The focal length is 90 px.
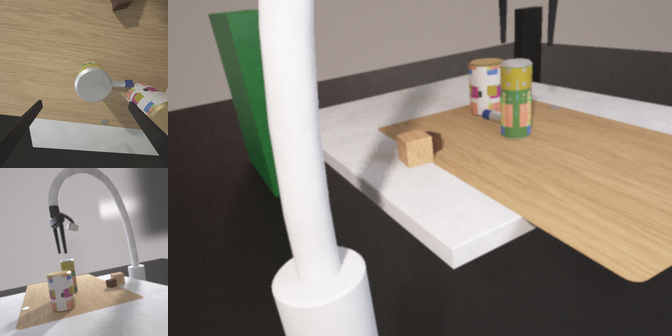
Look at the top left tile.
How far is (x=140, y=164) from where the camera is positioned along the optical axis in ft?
4.714

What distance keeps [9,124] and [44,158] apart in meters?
0.798

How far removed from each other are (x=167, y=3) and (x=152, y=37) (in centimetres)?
6.8

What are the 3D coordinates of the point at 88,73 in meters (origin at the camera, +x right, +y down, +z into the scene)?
(0.005, -0.013, 0.116)

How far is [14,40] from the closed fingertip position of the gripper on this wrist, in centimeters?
25.7

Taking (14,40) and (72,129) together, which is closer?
(14,40)

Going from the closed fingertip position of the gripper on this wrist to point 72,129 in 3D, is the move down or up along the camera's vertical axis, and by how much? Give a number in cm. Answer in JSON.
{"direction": "down", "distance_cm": 14.2}

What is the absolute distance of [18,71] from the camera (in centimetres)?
25.5

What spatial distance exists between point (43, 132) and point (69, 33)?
344 mm

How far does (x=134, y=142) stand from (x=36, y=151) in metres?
1.656

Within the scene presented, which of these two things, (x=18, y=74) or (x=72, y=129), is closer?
(x=18, y=74)

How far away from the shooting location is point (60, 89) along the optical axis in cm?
27.0

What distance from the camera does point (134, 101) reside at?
8.68 inches

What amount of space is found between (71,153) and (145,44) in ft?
5.624

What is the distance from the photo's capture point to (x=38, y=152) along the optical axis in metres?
1.407

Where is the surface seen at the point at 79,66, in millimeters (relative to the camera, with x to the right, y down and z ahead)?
(-12, -47, 246)

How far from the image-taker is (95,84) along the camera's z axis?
0.120m

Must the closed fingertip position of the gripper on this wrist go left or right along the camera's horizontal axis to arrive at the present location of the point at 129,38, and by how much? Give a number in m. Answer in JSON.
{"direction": "right", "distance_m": 0.112}

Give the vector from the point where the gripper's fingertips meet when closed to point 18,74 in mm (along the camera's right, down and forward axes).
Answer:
(-191, -50, 158)

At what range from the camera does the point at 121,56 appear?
0.234 meters

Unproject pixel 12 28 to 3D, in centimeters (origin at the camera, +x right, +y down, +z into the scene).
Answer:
(-17.6, -13.7, 21.9)

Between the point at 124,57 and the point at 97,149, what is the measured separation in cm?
35.5

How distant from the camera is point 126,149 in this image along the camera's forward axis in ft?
1.145

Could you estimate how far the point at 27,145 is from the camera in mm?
1362
